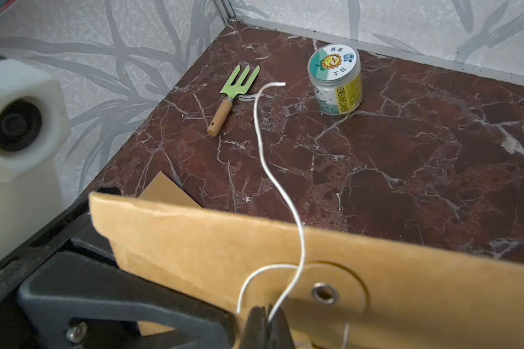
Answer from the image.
Going straight from the brown kraft-paper file bag @ (470, 331) to the small labelled jar @ (335, 61) covers 44 cm.
In reality, the small labelled jar @ (335, 61) is 8 cm wide.
